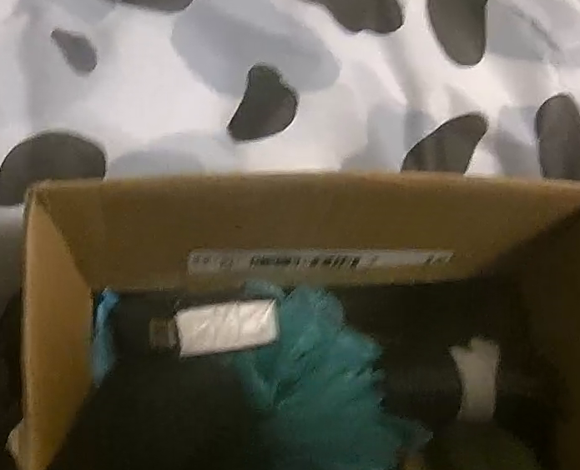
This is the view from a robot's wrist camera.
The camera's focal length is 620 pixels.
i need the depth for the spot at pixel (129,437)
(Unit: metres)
0.199 m
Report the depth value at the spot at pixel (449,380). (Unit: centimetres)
28.7 cm
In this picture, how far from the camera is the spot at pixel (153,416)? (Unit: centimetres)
21.4 cm
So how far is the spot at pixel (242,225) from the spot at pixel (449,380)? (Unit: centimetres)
12.4 cm
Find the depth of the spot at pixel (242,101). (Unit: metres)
0.292 m
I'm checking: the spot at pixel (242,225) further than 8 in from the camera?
yes
